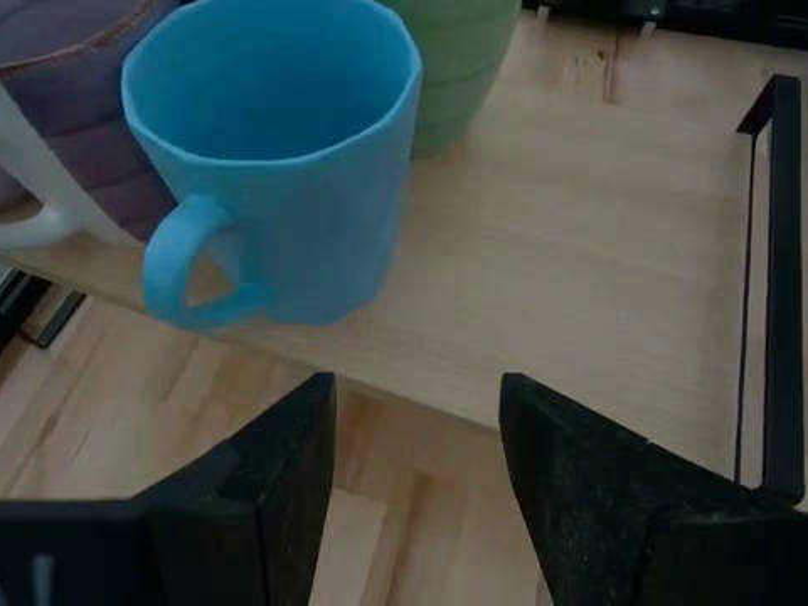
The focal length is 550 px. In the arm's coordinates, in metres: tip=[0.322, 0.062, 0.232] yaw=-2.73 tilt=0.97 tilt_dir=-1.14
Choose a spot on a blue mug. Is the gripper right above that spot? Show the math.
Blue mug: at (270, 83)
Spot straight below the gripper: (408, 589)
Offset right in the image ≈ -0.050 m
Offset up in the image ≈ 0.131 m
Image right, in the arm's axes = (cos(yaw), sin(yaw)) = (cos(-2.73), sin(-2.73)) = (-0.916, -0.400)
Image up, in the arm's axes = (-sin(yaw), cos(yaw)) = (0.400, -0.916)
Move = offset right × image right + offset up × image up = -0.050 × (-0.916, -0.400) + 0.131 × (0.400, -0.916) = (0.098, -0.100) m
Target = tip + move = (0.322, 0.062) + (0.098, -0.100) = (0.420, -0.038) m
Length of the move = √(0.098² + (-0.100)²) = 0.140 m
Lined up (within 0.02 m)? 0.140 ≥ 0.02, so no
